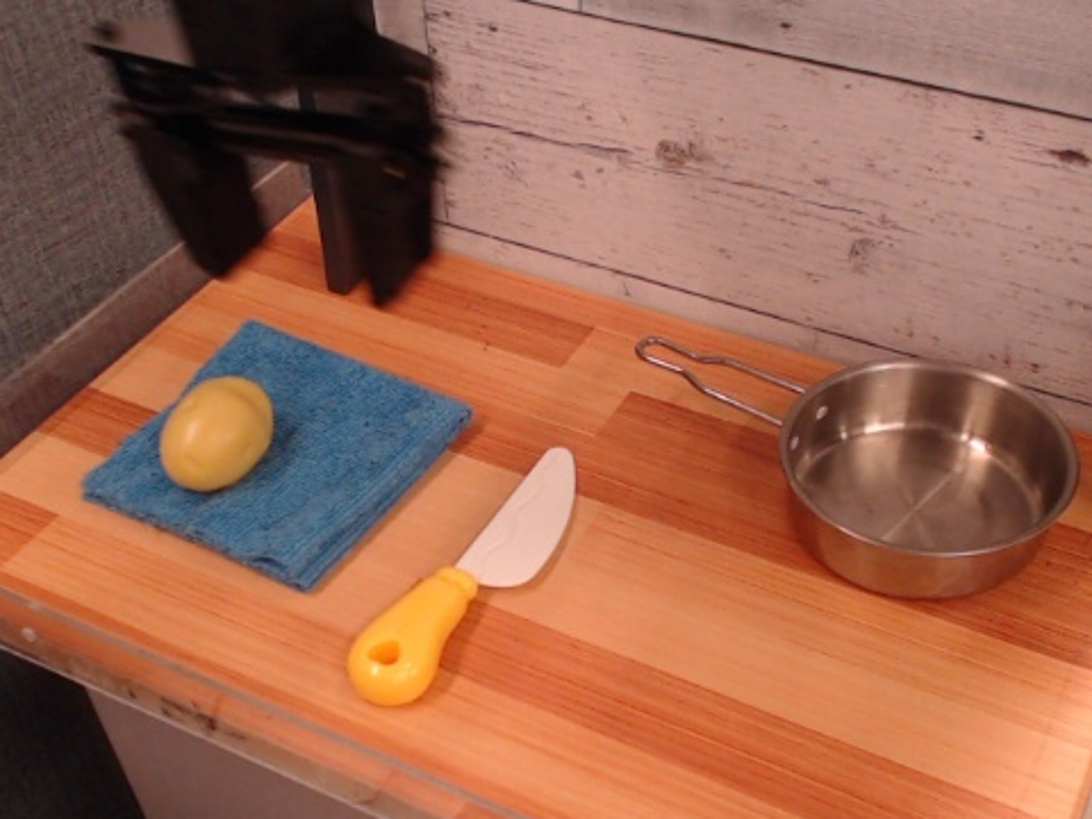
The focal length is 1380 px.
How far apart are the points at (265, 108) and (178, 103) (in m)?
0.025
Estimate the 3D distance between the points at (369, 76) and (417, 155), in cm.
2.2
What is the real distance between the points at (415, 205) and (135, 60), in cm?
8.0
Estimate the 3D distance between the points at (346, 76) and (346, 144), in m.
0.016
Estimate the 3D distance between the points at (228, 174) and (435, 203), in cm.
6.5
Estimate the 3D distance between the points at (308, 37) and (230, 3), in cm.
2.3
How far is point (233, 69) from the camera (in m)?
0.346
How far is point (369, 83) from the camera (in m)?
0.337
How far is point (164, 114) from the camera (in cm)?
37.1
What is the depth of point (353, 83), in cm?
33.8
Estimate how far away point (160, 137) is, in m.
0.368
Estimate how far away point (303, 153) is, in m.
0.365
